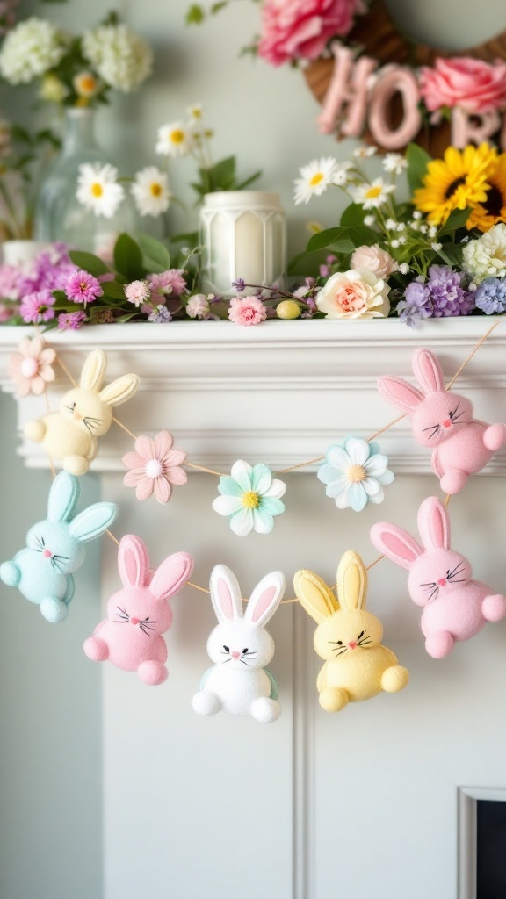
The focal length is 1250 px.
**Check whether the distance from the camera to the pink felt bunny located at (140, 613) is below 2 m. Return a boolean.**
true

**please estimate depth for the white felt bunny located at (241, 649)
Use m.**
1.002

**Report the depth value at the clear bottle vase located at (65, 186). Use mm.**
1170

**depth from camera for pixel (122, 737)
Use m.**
1.113

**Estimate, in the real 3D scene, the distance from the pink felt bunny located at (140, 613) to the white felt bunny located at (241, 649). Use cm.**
8.6

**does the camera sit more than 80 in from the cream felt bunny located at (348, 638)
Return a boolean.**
false

